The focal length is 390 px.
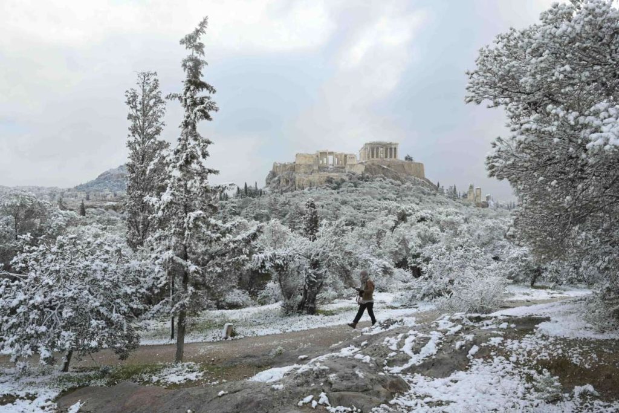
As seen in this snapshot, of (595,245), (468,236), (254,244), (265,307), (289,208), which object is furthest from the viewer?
(289,208)

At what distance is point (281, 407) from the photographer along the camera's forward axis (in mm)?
6637

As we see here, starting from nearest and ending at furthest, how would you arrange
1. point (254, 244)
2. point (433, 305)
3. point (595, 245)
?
point (595, 245) < point (254, 244) < point (433, 305)

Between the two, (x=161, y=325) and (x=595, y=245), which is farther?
(x=161, y=325)

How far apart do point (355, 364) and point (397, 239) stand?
121ft

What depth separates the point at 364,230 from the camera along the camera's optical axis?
50375 millimetres

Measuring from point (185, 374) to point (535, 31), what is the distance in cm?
1209

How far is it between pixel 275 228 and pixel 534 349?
33.0m

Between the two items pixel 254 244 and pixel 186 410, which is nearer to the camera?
pixel 186 410

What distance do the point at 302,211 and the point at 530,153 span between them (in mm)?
56260

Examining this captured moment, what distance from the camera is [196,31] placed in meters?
14.4

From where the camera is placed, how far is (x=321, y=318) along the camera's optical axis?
20641mm

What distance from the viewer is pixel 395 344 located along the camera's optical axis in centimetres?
936

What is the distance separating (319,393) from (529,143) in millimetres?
5957

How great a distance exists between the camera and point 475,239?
41.4 m

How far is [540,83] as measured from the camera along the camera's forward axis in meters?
7.05

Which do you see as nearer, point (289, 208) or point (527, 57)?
point (527, 57)

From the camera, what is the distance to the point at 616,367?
277 inches

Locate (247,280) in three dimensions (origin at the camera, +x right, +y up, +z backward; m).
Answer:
(-5.35, -6.42, -33.44)

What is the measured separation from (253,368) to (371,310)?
13.7ft

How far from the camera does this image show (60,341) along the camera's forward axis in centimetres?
1081

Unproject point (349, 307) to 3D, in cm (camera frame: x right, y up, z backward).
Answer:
(254, -647, -2483)

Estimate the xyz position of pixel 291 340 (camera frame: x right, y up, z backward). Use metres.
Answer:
(-0.71, -5.18, -14.94)
